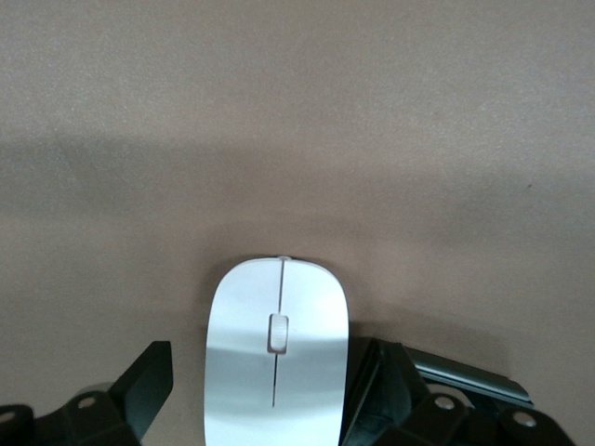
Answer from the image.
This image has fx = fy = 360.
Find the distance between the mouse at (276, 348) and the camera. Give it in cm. Approximately 13.8cm.
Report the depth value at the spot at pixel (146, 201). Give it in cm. Approximately 14.9cm.
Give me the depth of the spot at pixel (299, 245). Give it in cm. Approximately 15.2cm.
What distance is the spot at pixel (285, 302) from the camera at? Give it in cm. Approximately 13.8cm.
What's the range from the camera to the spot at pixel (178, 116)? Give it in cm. Approximately 14.2cm.
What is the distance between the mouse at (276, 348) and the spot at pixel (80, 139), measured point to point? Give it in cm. Approximately 11.5cm.
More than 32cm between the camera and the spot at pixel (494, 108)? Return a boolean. False
